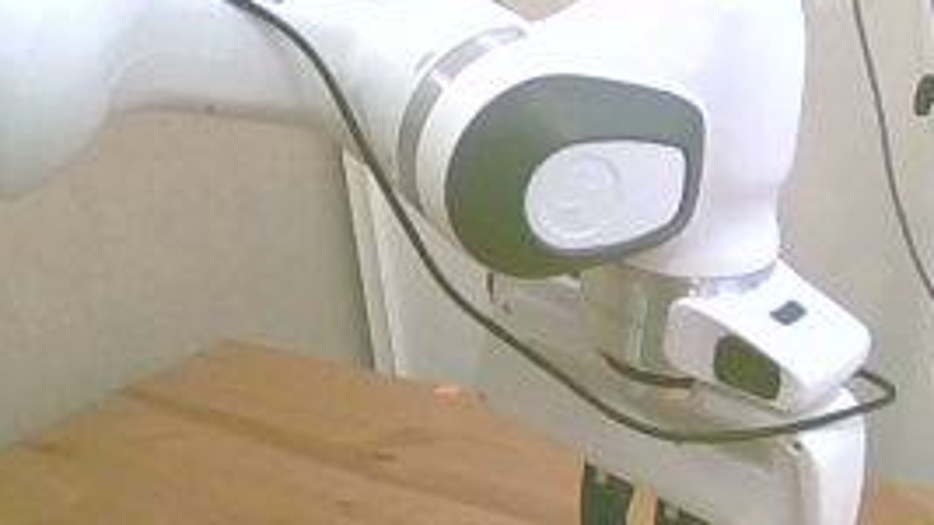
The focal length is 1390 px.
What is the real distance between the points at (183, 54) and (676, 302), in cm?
23.1
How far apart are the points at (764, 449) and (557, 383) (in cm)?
11.1
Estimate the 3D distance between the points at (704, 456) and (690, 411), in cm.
2.1
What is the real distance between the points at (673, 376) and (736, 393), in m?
0.033
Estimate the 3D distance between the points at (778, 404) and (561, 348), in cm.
12.3
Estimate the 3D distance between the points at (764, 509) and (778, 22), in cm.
21.4
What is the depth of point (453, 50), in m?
0.555
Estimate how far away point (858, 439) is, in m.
0.591
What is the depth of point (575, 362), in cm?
66.9
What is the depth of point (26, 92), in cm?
42.7
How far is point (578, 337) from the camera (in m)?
0.660
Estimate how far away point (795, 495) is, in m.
0.597
